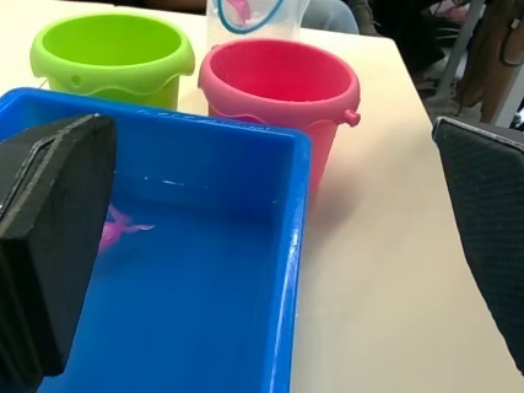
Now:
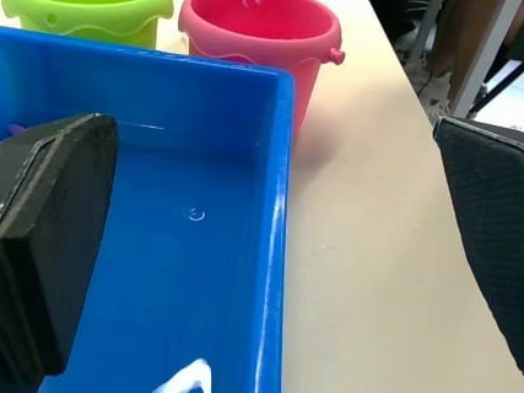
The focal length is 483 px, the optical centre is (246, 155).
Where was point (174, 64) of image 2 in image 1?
[193, 126]
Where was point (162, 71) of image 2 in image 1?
[181, 132]
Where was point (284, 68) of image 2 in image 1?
[300, 129]
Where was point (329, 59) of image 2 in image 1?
[344, 121]
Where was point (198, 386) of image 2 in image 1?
out of view
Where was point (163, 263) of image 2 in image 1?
[177, 329]
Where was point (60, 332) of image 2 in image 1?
on the gripper
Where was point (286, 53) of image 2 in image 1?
[303, 114]
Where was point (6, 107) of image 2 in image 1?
hidden
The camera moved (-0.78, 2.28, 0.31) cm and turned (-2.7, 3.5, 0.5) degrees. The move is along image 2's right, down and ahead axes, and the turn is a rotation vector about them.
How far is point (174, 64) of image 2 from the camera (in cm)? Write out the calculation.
Match in image 1: (193, 126)
Lens distortion: small
Without the rotation = (193, 126) rotated by (2.7, -3.5, -0.5) degrees = (162, 103)
Disparity in y = 103 − 64 = 39 px
Pixels from centre = 103 − 155 = -52 px
Depth = (focal length × move down − pixels from centre × move ahead) / disparity = (483 × 2.28 − (-52) × 0.31) / 39 = (1101.24 − (-16.12)) / 39 = 1117.36 / 39 = 28.7 cm
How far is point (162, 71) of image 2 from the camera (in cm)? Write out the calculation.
Match in image 1: (181, 132)
Lens distortion: small
Without the rotation = (181, 132) rotated by (2.7, -3.5, -0.5) degrees = (150, 109)
Disparity in y = 109 − 71 = 38 px
Pixels from centre = 109 − 155 = -46 px
Depth = (focal length × move down − pixels from centre × move ahead) / disparity = (483 × 2.28 − (-46) × 0.31) / 38 = (1101.24 − (-14.26)) / 38 = 1115.5 / 38 = 29.4 cm
